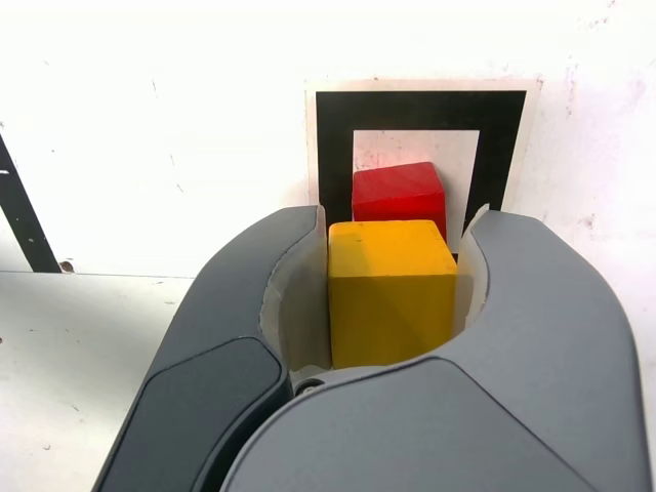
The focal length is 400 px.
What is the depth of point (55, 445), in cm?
36.0
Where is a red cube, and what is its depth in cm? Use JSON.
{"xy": [399, 191], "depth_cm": 17.8}
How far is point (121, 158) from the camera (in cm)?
21.4
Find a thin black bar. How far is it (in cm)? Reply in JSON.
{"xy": [21, 210], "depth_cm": 23.6}
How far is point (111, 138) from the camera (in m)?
0.209
